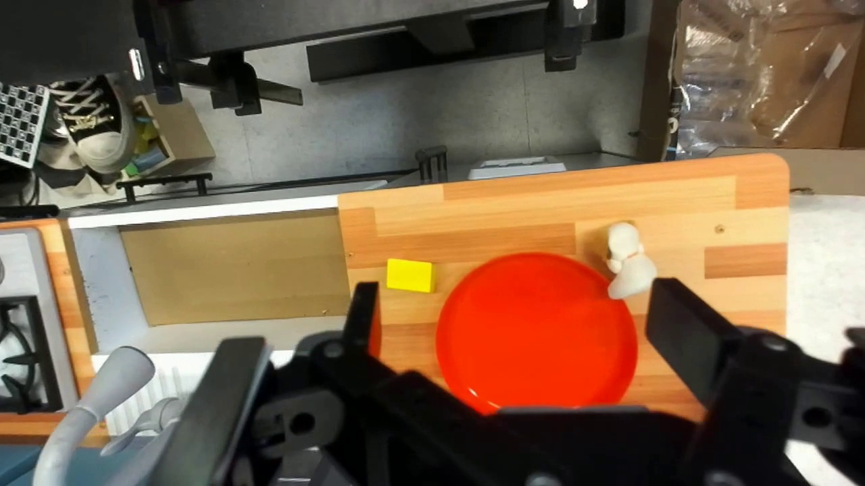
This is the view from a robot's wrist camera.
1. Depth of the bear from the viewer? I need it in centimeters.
Approx. 42.5 cm
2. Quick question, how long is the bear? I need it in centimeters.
Approx. 6.2 cm
